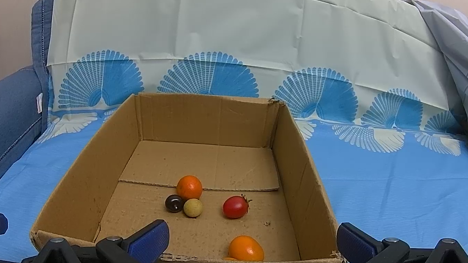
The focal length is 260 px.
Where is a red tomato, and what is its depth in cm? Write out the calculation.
Pixel: (235, 207)
Edge pixels: (223, 208), (248, 205)
Size in the image = √((248 − 223)² + (208 − 205)²) = 25 px
Physical size ≈ 3.5 cm
Distance from the camera = focal length × physical size ÷ size in the image = 260 × 3.5 ÷ 25 = 36.4 cm
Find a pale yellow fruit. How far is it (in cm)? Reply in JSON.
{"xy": [193, 205], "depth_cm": 34.4}
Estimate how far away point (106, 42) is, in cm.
54.4
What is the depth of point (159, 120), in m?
0.468
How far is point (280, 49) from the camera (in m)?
0.633
